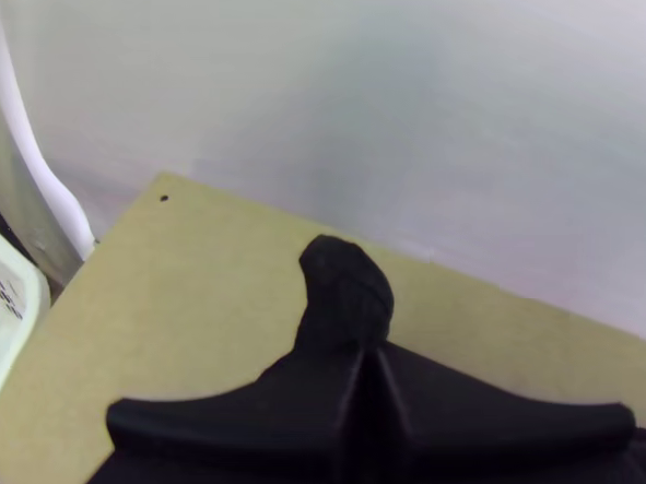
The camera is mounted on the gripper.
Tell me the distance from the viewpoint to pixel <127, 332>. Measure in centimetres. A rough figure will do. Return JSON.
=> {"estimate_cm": 21}
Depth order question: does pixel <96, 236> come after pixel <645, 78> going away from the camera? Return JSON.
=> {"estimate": true}
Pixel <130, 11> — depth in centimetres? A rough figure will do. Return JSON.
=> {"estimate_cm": 26}
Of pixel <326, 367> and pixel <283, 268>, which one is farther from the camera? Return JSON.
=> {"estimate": "pixel <283, 268>"}
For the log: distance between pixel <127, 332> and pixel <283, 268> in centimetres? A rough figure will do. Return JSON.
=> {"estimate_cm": 11}
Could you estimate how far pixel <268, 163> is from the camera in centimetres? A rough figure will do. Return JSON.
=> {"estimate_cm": 35}
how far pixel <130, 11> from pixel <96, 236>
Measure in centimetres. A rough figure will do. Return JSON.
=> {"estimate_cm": 52}
